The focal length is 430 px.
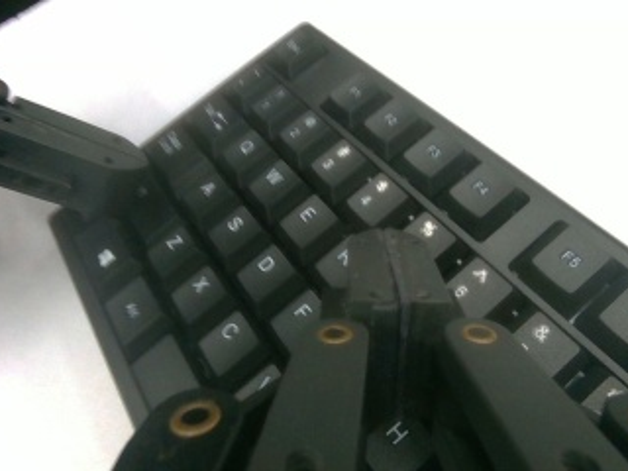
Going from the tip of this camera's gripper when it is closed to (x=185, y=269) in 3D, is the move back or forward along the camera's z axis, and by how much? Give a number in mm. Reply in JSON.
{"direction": "forward", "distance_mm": 22}

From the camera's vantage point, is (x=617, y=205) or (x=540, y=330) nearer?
(x=540, y=330)

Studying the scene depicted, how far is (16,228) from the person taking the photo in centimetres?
19.0

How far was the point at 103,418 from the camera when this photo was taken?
139 millimetres

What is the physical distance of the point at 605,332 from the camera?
90 millimetres

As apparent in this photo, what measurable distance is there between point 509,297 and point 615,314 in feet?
0.074

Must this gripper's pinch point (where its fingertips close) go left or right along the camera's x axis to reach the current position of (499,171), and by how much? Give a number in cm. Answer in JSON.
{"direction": "right", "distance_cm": 3.4}

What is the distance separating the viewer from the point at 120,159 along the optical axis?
0.478 ft

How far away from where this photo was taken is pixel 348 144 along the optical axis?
0.135m

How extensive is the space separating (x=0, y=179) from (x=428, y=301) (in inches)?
5.15

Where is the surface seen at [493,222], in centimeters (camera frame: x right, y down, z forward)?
(4.8, -0.3, 11.1)

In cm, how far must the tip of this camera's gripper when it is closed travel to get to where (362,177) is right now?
3.0

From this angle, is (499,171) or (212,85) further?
(212,85)

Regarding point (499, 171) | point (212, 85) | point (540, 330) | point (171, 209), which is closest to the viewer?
point (540, 330)

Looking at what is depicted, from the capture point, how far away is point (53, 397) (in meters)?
0.147

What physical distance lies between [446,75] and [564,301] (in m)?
0.106

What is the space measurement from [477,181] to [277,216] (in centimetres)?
5.9

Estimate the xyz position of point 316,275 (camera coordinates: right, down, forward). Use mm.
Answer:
(1, 11, 119)

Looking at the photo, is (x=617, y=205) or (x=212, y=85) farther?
(x=212, y=85)

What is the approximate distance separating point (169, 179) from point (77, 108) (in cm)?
10.5

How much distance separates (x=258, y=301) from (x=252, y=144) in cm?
5.7

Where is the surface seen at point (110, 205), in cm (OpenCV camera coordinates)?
(-7.0, -1.1, 15.3)

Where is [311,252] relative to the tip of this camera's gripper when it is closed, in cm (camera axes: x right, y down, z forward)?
(-1.8, -0.2, 1.1)

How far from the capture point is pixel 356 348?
0.209 ft

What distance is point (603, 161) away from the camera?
131 millimetres

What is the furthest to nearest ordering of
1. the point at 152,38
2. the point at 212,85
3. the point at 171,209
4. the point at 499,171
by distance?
1. the point at 152,38
2. the point at 212,85
3. the point at 171,209
4. the point at 499,171

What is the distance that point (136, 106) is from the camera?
0.209 meters
